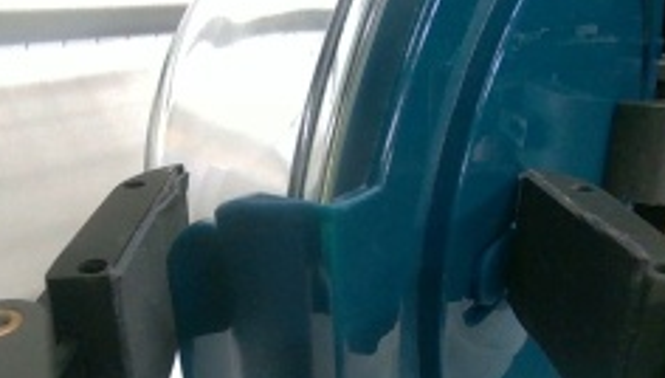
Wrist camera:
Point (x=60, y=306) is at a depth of 7cm.
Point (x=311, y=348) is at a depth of 8cm.
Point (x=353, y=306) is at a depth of 8cm.
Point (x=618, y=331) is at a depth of 8cm.
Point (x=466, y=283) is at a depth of 10cm.
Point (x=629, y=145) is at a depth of 14cm.
